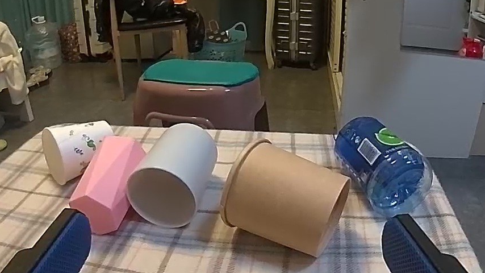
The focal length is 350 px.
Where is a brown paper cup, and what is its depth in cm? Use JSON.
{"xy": [284, 197], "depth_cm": 26.5}
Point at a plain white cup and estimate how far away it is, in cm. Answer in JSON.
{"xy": [172, 176], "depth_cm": 30.1}
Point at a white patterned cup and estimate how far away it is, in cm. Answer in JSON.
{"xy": [73, 149], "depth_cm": 37.3}
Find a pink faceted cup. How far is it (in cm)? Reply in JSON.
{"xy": [107, 185], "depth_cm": 31.0}
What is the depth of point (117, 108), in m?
1.91
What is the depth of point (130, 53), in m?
2.48
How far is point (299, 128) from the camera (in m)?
1.64
